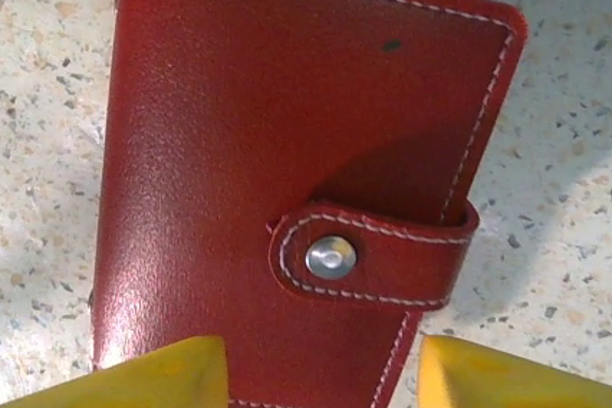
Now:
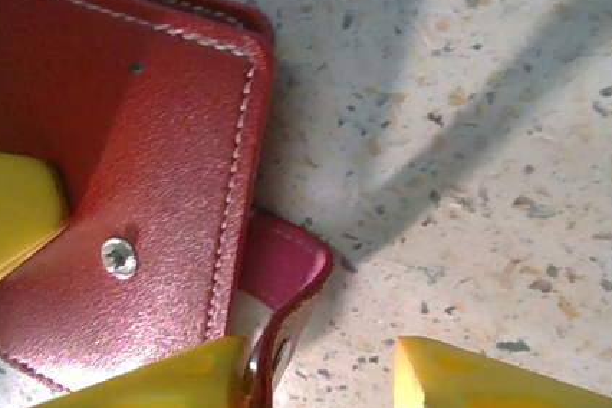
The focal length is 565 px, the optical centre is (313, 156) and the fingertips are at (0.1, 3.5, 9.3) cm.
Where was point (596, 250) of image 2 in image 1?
out of view
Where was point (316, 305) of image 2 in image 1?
[464, 273]
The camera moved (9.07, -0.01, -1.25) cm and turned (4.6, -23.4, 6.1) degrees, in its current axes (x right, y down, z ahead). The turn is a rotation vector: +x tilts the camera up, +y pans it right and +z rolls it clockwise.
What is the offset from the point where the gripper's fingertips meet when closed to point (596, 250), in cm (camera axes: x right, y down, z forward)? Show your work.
Match in image 1: out of view, so can't triangulate
Estimated depth: about 9.1 cm
Right of the camera = (x - centre x) * depth / focal length = (596 - 313) * 9.1 / 565 = 4.6 cm
Down from the camera = (y - centre y) * depth / focal length = (250 - 156) * 9.1 / 565 = 1.5 cm
From the fingertips = (right, down, depth) - fingertips = (4.6, 1.5, 9.1) - (0.1, 3.5, 9.3) = (4.5, -2.0, -0.2) cm
Between the fingers? maybe
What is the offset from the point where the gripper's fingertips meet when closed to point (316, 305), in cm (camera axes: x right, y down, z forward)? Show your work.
Match in image 1: (464, 273)
Lens distortion: small
Corrected for the turn = (464, 273) rotated by (-4.6, 23.4, -6.1) degrees = (787, 320)
Disparity in x = 787 - 316 = 471 px
Pixels from centre = 787 - 313 = 474 px
Depth = (focal length * move right - pixels from centre * move ahead) / disparity = (565 * 9.07 - 474 * (-1.25)) / 471 = (5124.55 - (-592.5)) / 471 = 5717.05 / 471 = 12.1 cm
Right of the camera = (x - centre x) * depth / focal length = (316 - 313) * 12.1 / 565 = 0.1 cm
Down from the camera = (y - centre y) * depth / focal length = (305 - 156) * 12.1 / 565 = 3.2 cm
From the fingertips = (right, down, depth) - fingertips = (0.1, 3.2, 12.1) - (0.1, 3.5, 9.3) = (0.0, -0.3, 2.8) cm
Between the fingers? no
